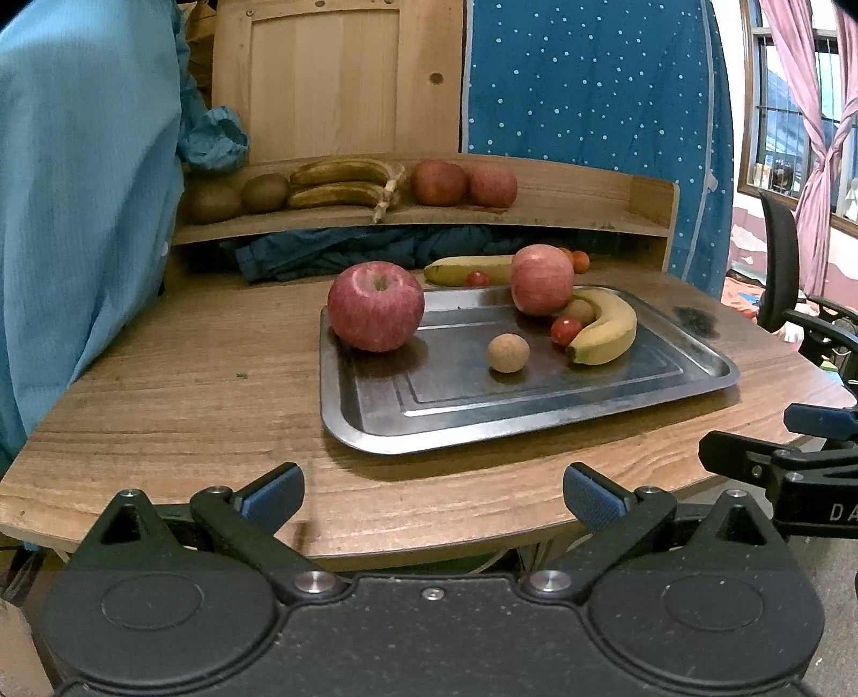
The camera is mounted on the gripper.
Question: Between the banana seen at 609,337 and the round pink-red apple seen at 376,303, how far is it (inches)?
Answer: 6.3

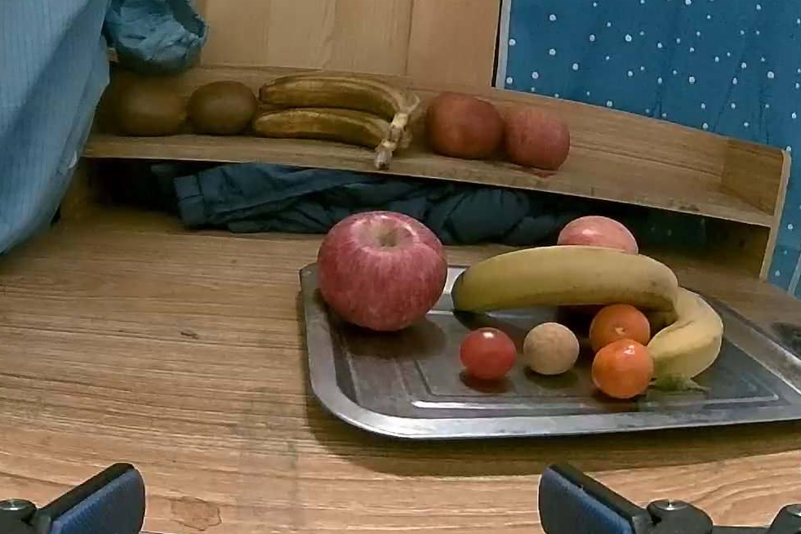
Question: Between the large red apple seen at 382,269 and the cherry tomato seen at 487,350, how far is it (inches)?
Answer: 2.4

